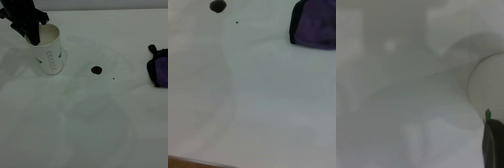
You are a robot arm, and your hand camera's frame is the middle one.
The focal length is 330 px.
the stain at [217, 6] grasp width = 0.030 metres.
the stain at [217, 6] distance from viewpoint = 0.613 metres.
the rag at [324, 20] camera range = 0.559 metres.
